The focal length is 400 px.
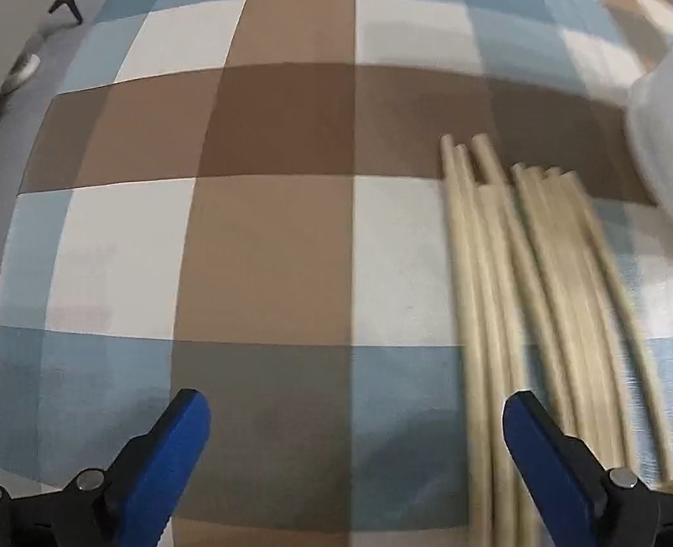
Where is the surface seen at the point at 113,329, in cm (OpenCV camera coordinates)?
(-8.4, 2.0, 13.2)

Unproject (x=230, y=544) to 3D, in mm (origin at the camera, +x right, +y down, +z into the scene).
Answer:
(-37, 91, 110)

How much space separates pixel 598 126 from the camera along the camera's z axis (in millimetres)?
162

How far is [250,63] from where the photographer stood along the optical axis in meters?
0.169

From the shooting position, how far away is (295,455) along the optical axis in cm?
12.0

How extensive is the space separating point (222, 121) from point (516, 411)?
0.508 feet

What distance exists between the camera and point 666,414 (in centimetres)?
12.0

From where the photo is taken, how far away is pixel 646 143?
13.9cm

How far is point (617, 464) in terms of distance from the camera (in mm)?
113

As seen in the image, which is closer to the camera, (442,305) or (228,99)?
(442,305)

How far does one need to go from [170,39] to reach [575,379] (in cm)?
24.9

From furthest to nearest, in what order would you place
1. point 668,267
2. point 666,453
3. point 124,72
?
point 124,72 > point 668,267 > point 666,453

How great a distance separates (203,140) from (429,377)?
0.422 feet

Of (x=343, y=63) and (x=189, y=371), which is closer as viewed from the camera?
(x=189, y=371)

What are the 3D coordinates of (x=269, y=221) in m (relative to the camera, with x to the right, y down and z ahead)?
(-0.025, -0.019, 0.144)

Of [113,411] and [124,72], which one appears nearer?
[113,411]

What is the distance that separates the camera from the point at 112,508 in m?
0.060

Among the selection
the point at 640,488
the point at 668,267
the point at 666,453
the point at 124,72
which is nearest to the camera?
the point at 640,488

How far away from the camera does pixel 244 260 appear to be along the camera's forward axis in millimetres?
140

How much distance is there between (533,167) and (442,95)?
0.052 meters

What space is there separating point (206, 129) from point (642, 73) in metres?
0.264

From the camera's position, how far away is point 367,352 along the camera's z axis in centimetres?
13.0

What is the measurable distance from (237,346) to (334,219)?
57mm
